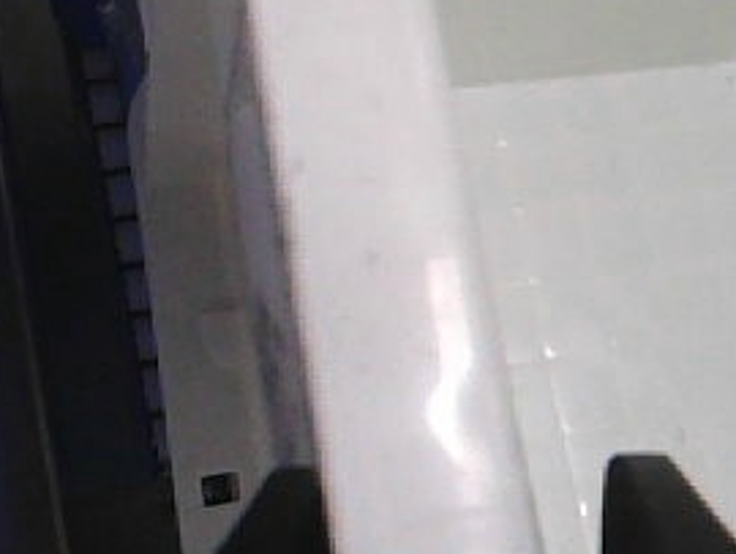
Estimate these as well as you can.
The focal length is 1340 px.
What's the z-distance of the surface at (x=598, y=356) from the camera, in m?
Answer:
0.337 meters
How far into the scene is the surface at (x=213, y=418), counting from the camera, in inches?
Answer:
10.5 inches
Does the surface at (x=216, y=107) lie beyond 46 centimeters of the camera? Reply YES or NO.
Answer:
NO
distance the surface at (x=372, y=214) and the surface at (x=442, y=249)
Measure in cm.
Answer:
0.6 centimeters
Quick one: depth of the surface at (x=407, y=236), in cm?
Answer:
10.7 centimeters
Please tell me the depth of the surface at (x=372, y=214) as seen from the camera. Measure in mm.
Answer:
107 millimeters
